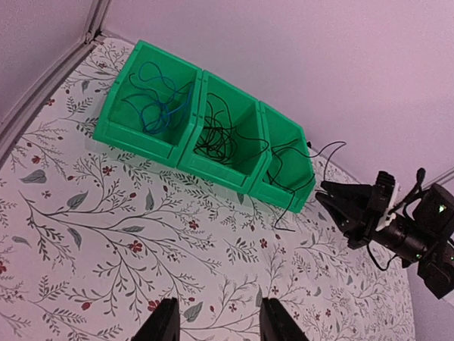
To center on the green bin at (121, 129), the arm must translate left.
The gripper's remaining advance to be level with the green bin at (121, 129) is 9.6 in.
